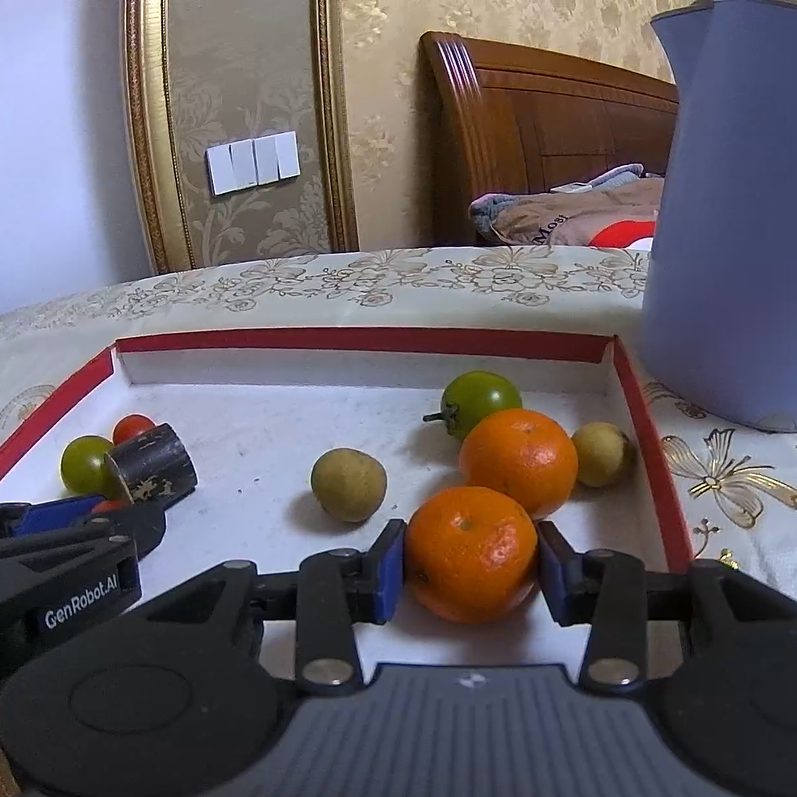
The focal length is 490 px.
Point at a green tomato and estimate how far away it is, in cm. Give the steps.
Pixel: (471, 396)
Edge pixels: (437, 420), (509, 381)
Apparent span = sqrt((509 - 437)^2 + (420 - 381)^2) = 82 px
Actual span: about 3.6 cm
Depth = focal length * actual span / apparent span = 490 * 3.6 / 82 = 21.5 cm
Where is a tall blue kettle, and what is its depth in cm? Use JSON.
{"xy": [769, 275], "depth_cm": 20.3}
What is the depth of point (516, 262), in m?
0.450
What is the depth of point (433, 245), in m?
1.153
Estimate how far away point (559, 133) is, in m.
1.147
